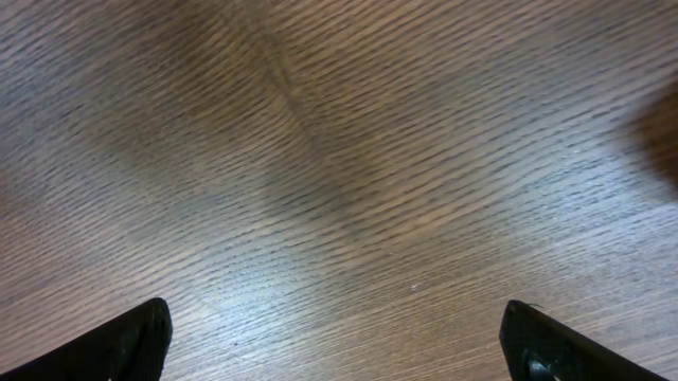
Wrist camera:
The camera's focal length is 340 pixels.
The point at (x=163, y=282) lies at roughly 14.5 cm from the camera.
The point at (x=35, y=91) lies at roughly 11.3 cm from the camera.
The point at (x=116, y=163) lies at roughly 12.4 cm from the camera.
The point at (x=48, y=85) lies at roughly 11.2 cm from the camera.
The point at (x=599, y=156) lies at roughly 12.4 cm from the camera.
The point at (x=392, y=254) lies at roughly 14.0 cm from the camera.
